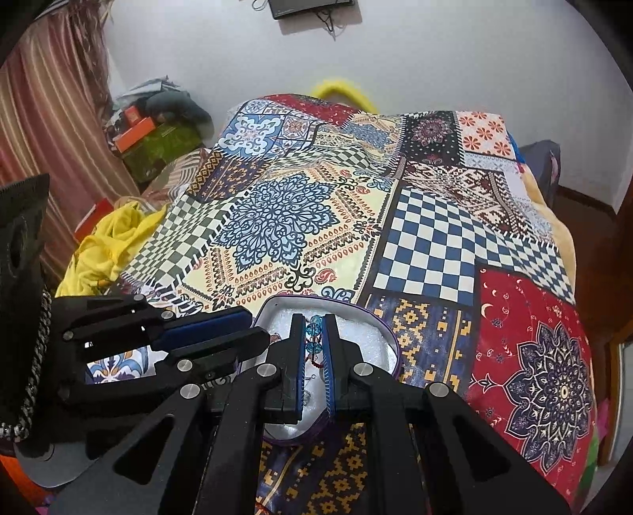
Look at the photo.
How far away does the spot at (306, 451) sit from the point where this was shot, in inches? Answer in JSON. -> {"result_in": 4.7}
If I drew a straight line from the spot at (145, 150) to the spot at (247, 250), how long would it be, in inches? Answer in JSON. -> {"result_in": 58.8}
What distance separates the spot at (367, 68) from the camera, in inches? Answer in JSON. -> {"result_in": 35.1}
